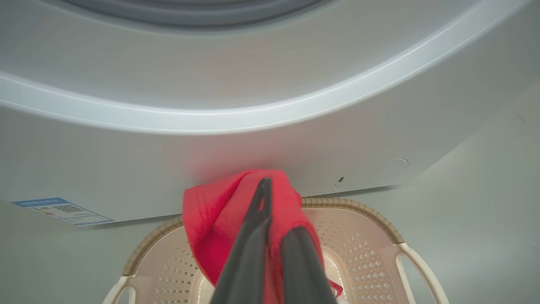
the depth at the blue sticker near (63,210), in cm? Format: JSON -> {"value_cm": 25.8}
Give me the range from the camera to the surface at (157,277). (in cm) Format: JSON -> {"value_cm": 22.6}
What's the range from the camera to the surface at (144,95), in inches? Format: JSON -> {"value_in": 6.1}
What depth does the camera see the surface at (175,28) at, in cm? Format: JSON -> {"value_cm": 12.4}
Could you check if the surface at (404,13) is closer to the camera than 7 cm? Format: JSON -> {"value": false}
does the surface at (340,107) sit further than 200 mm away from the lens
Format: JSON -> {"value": false}
